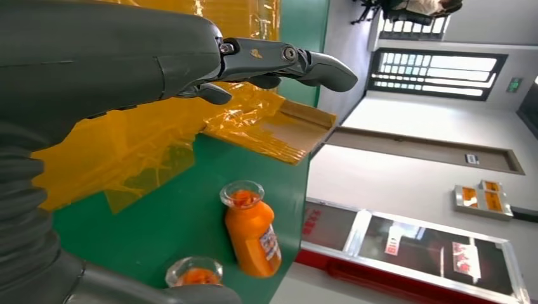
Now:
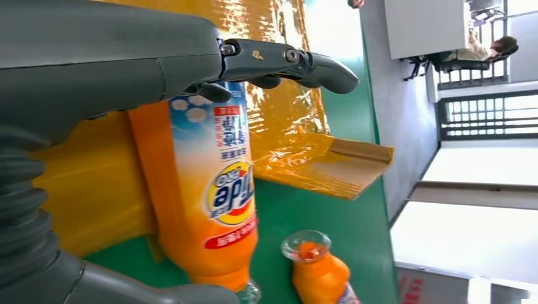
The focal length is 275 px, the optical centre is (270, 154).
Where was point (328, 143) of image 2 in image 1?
[278, 103]
